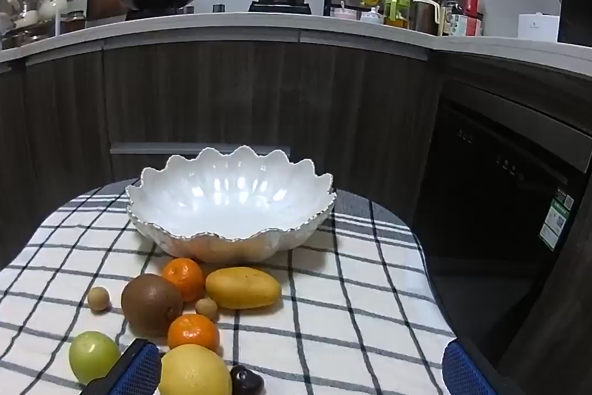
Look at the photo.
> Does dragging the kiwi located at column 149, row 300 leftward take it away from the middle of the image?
yes
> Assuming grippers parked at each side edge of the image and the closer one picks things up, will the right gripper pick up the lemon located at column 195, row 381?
no
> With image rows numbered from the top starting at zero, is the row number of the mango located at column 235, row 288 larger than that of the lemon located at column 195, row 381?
no
